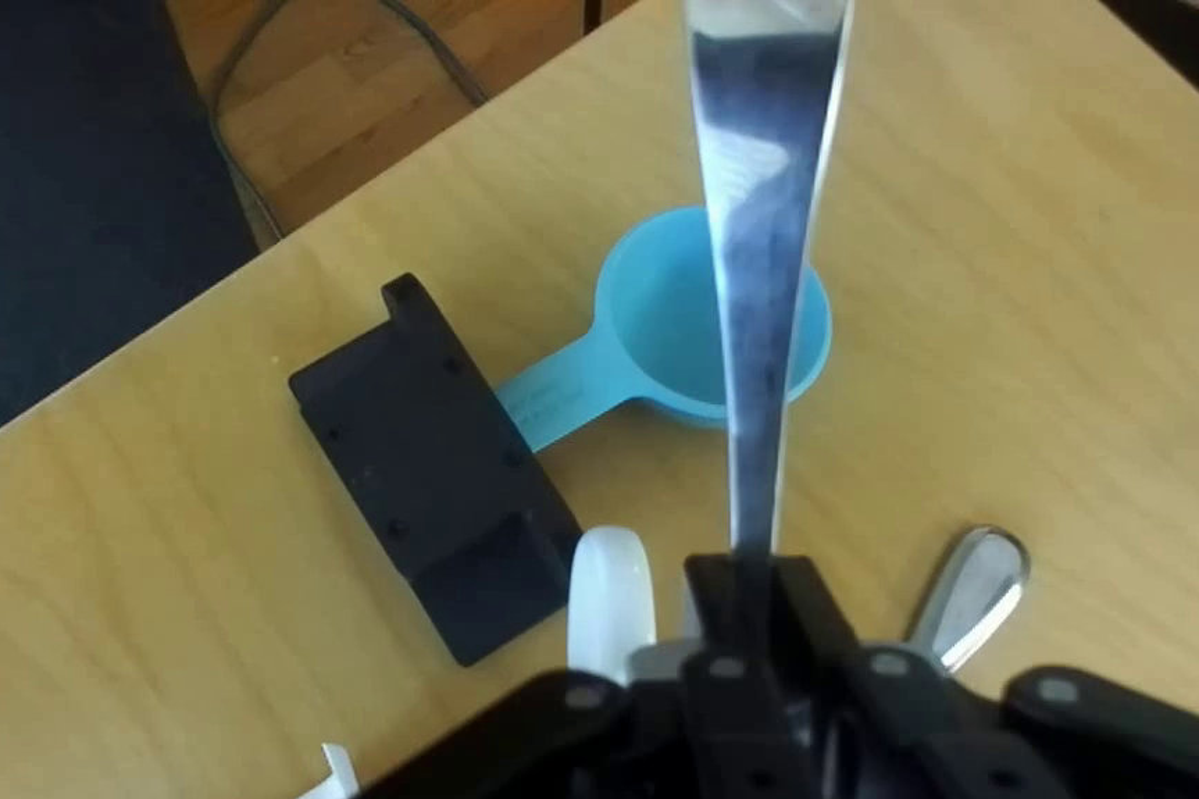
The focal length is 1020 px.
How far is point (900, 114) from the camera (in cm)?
38.0
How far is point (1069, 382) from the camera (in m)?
0.356
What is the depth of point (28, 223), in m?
1.131
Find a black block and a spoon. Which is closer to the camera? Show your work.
Black block: at (427, 474), depth: about 25.9 cm
Spoon: at (760, 264), depth: about 15.9 cm
Comparison: 15.9 < 25.9
Closer: spoon
